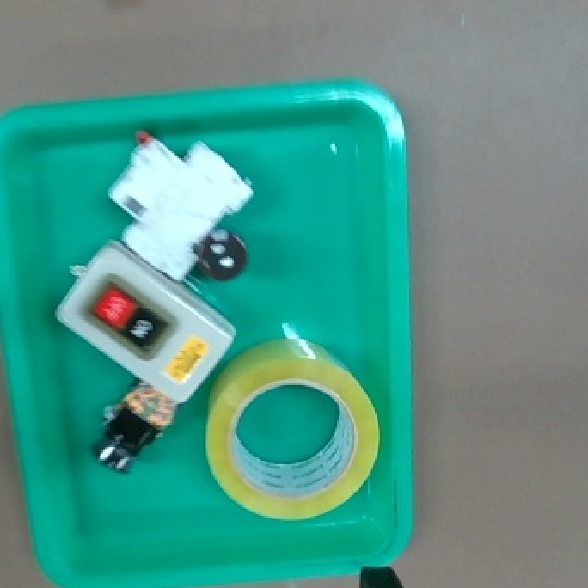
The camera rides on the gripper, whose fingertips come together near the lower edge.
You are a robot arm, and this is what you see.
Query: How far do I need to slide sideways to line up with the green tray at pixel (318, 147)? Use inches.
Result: right by 3.2
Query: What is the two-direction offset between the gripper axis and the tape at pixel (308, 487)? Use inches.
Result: right by 3.0; down by 2.6
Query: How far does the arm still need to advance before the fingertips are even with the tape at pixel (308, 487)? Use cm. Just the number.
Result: 27.5
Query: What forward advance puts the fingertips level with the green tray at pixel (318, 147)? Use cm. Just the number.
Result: 27.8
